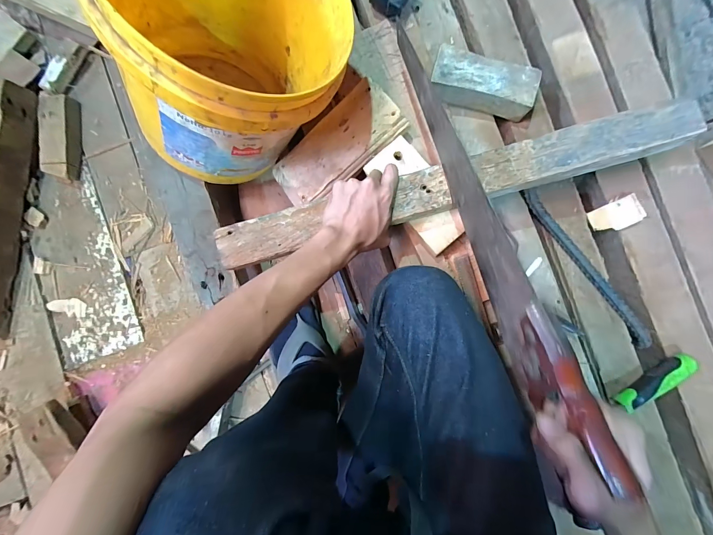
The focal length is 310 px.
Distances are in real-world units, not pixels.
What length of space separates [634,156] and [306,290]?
45.0 centimetres

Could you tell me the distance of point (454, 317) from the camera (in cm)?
36.4

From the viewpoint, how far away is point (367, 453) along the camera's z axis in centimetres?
41.9

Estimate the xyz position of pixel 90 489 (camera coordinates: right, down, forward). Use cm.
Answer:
(-14.2, 11.8, 16.3)

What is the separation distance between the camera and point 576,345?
48.8cm

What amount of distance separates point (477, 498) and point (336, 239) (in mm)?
319

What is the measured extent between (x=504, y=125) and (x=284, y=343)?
54.0cm

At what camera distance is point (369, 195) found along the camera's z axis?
385 mm

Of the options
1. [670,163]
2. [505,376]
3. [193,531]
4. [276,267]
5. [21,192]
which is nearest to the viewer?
[193,531]

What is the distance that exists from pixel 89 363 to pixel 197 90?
65.6 centimetres

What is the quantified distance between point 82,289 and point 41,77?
445 mm

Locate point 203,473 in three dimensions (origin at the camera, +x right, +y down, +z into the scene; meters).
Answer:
(-0.088, 0.117, 0.176)

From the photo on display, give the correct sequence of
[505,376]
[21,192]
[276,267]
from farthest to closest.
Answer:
[21,192], [505,376], [276,267]

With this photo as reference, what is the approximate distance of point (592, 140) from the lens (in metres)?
0.393

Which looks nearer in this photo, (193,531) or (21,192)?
(193,531)

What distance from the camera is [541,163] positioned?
0.398 meters

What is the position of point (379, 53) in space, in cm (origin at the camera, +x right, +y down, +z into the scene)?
(3.7, -34.4, 49.6)

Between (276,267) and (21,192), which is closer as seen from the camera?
(276,267)

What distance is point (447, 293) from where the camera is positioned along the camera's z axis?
37.5cm

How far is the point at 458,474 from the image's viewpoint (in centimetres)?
33.1

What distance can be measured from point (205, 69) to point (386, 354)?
22.06 inches

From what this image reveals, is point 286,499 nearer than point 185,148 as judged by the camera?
Yes

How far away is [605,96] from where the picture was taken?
51.1cm
